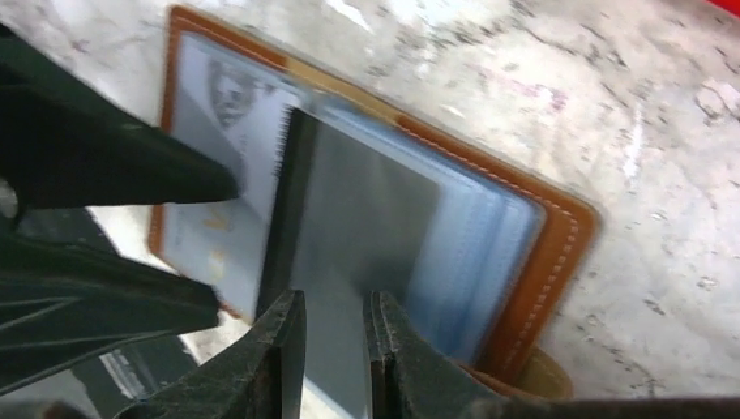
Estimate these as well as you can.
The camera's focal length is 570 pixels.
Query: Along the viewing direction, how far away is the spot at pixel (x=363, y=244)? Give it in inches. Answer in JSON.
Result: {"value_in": 6.3}
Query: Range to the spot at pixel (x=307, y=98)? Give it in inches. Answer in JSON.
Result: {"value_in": 6.5}
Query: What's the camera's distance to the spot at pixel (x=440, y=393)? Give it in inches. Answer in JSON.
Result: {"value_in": 3.1}
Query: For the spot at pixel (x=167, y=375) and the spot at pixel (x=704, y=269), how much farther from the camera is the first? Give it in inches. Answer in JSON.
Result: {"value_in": 6.3}
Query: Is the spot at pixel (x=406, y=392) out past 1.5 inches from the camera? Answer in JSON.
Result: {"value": true}
